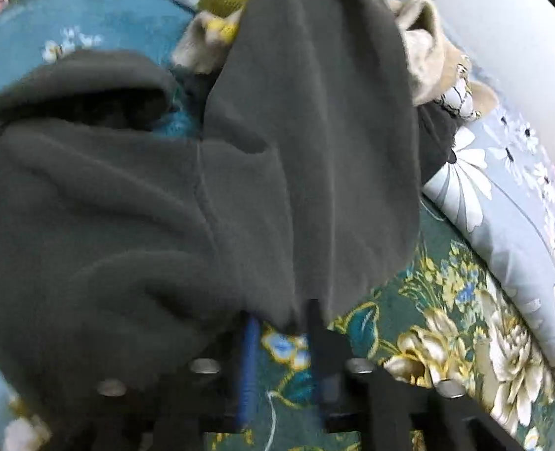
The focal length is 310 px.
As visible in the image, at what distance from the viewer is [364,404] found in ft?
0.202

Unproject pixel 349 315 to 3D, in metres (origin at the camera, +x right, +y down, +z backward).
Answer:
(0.065, 0.081, -0.262)

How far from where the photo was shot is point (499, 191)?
1.291 ft

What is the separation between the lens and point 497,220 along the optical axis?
363 mm

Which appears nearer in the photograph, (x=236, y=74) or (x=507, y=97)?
(x=236, y=74)

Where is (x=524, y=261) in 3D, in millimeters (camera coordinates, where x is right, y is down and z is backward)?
(386, 55, -357)

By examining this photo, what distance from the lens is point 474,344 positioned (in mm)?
310

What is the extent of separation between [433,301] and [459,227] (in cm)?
13.6

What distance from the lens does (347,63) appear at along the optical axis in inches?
7.68

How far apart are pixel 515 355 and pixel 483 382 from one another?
0.113 meters

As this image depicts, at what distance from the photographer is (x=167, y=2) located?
370 millimetres

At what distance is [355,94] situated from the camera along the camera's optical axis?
195 mm

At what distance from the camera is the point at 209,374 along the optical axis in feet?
0.233

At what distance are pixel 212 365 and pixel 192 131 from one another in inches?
9.58

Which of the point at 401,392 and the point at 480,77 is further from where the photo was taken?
the point at 480,77

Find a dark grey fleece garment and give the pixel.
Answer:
(160, 198)

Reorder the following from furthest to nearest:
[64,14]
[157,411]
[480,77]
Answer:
[480,77], [64,14], [157,411]

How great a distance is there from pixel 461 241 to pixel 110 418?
17.65 inches
